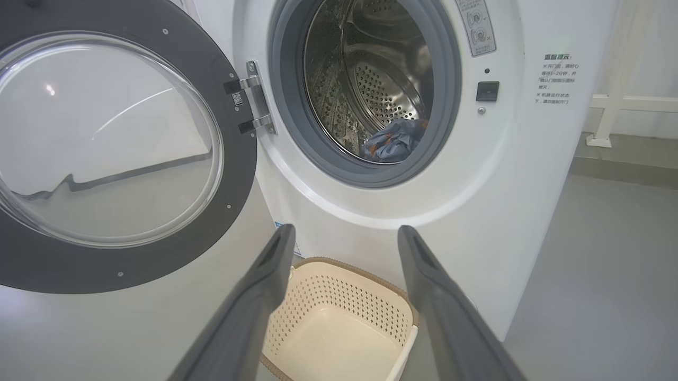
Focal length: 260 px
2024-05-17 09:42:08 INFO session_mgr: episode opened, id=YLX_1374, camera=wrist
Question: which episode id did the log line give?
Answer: YLX_1374

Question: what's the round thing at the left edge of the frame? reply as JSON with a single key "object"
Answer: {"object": "open washing machine door"}

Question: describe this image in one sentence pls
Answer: A two-fingered gripper faces a white front-loading washing machine with its door open, some bluish fabric in the drum and an empty cream basket below.

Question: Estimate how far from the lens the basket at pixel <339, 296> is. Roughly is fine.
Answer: ~61 centimeters

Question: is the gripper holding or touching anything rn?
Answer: No, the gripper fingers are open with nothing between them.

